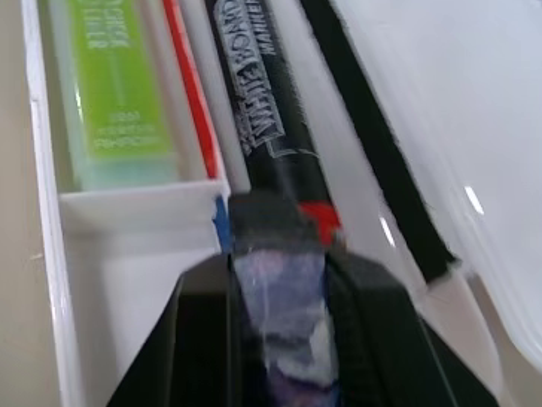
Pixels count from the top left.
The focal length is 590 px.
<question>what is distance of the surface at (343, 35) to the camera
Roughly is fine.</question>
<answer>16 centimeters</answer>
